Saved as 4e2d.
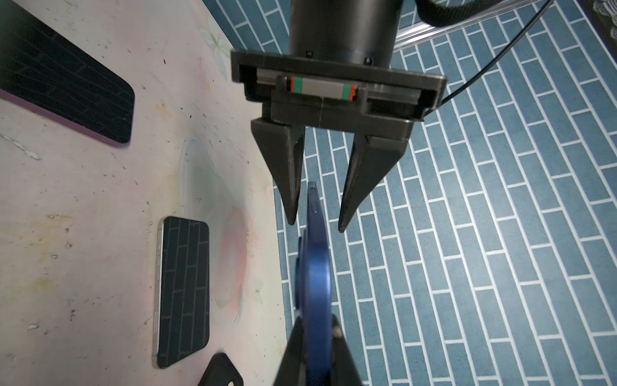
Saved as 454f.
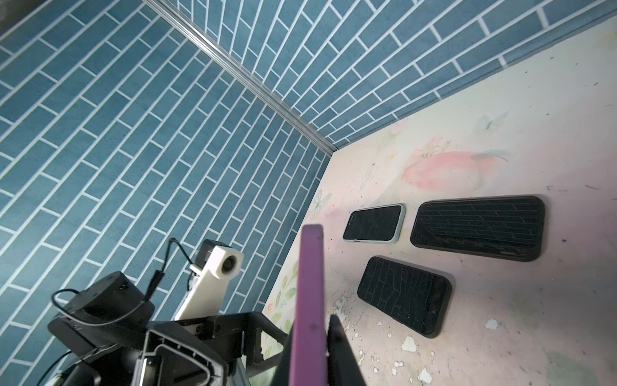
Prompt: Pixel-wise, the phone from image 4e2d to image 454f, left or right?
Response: right

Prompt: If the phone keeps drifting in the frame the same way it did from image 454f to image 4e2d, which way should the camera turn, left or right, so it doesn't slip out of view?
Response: left

